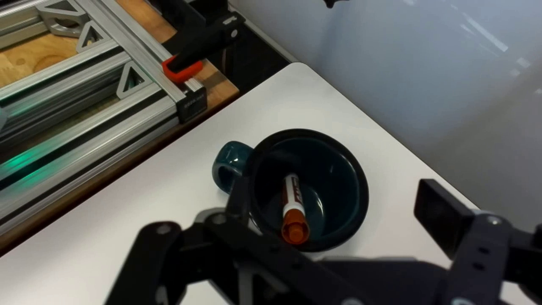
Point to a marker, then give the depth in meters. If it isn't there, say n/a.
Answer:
(293, 199), 0.249m
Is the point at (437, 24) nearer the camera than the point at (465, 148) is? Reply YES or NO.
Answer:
YES
